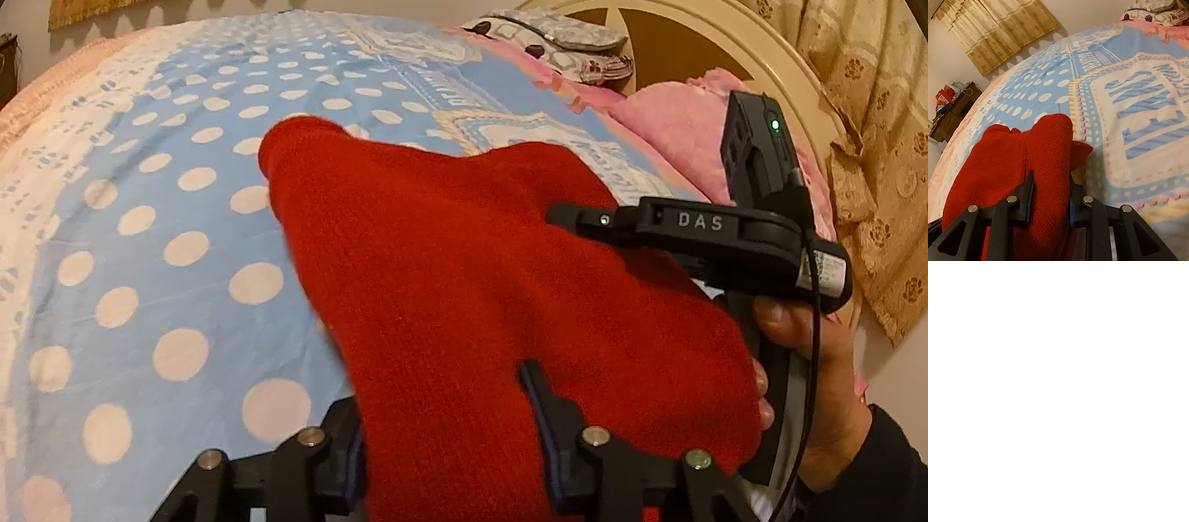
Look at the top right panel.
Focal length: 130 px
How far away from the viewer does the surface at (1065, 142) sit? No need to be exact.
11 cm

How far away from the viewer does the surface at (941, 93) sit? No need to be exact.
150 cm

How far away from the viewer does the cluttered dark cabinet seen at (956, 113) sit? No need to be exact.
152 cm

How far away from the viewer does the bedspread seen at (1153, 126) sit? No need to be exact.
12 cm

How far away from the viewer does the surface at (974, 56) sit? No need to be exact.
155 cm

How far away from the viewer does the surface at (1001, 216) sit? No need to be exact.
6 cm

